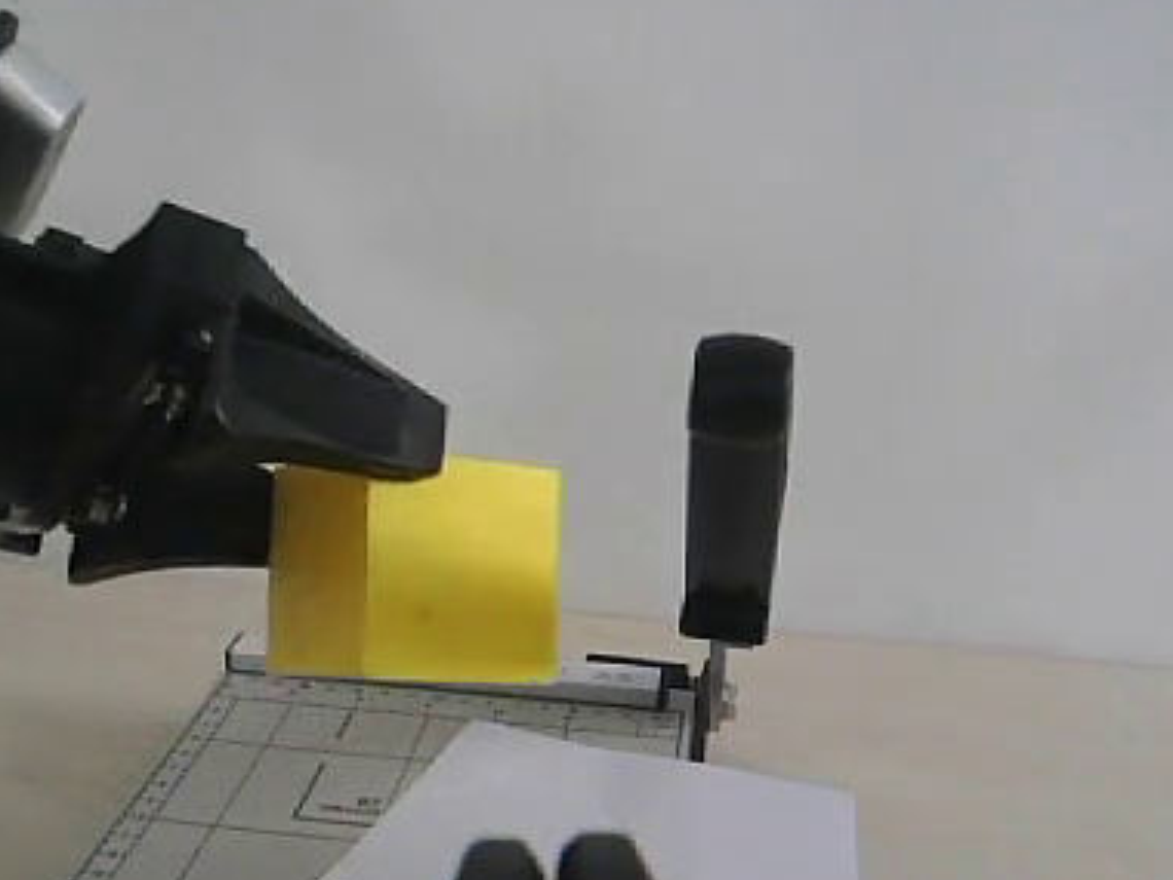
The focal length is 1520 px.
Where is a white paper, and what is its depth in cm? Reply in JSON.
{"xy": [751, 856], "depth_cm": 47.0}
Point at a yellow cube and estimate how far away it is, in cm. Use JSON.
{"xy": [421, 578], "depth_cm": 35.7}
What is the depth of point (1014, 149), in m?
0.610
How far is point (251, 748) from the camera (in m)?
0.523
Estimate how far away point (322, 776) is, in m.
0.509
